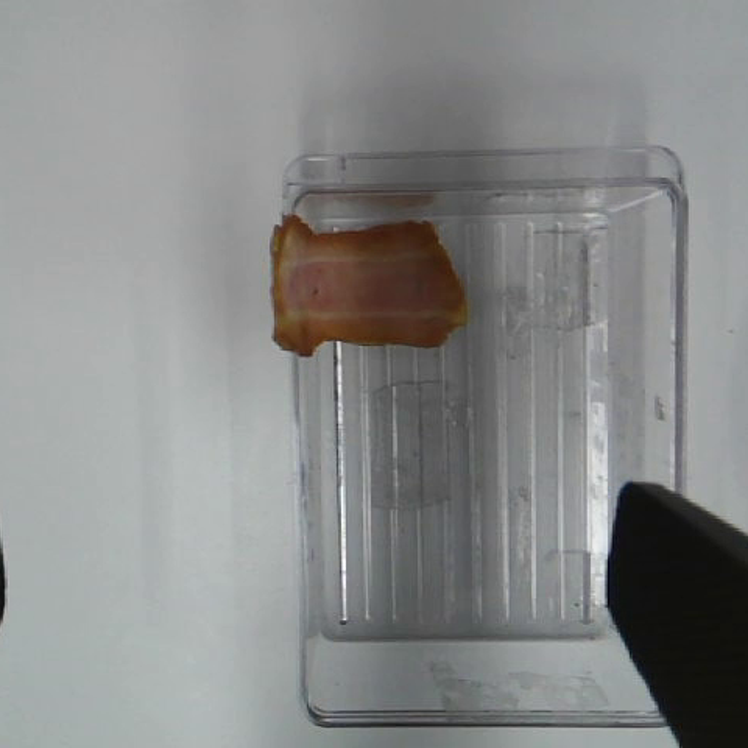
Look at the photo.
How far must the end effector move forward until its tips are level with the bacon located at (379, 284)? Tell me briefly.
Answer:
7.5 in more.
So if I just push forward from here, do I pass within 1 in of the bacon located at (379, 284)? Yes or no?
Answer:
No
